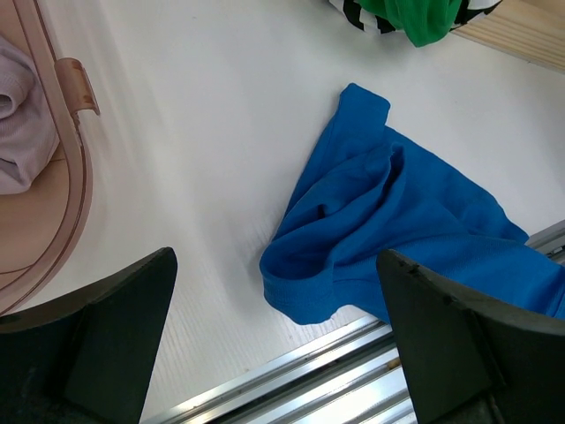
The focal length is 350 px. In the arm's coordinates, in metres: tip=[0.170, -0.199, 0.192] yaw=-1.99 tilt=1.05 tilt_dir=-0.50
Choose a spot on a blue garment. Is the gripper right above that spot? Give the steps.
Blue garment: at (397, 221)
Where the gripper would land: (250, 269)
Error right in the picture ~ 0.137 m
Error up in the picture ~ 0.048 m
Picture right, in the arm's axes = (cos(yaw), sin(yaw)) = (cos(-1.99), sin(-1.99)) = (-0.407, -0.913)
Picture up, in the arm's axes = (-sin(yaw), cos(yaw)) = (0.913, -0.407)
Move = error right * picture right + error up * picture up = 0.137 * (-0.407, -0.913) + 0.048 * (0.913, -0.407) = (-0.012, -0.145) m
New position = tip + move = (0.170, -0.199) + (-0.012, -0.145) = (0.158, -0.344) m
Length of the move = sqrt((-0.012)**2 + (-0.145)**2) = 0.145 m
Lined up (within 0.02 m)? 0.145 >= 0.02, so no
